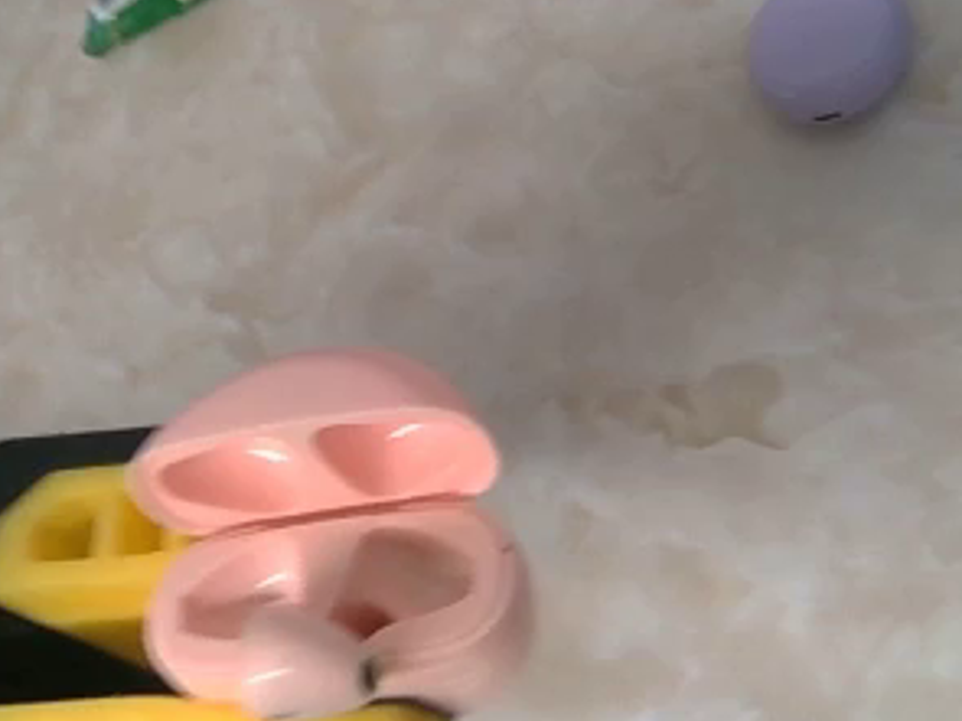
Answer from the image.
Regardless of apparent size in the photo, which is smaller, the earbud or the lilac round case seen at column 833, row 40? earbud
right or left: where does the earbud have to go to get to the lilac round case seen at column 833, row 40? right
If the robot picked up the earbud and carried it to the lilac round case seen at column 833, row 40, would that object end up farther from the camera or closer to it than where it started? farther
